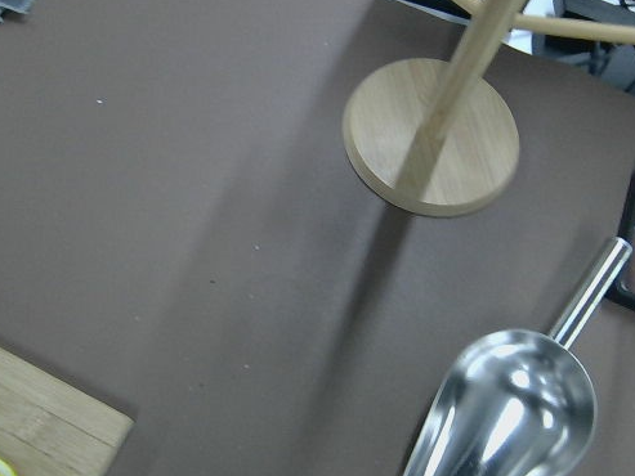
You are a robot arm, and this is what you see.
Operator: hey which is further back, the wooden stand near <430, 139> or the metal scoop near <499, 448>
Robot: The wooden stand.
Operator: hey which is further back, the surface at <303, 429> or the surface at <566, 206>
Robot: The surface at <566, 206>.
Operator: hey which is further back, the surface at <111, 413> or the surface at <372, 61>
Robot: The surface at <372, 61>.
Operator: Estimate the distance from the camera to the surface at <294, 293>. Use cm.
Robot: Around 44.3 centimeters.
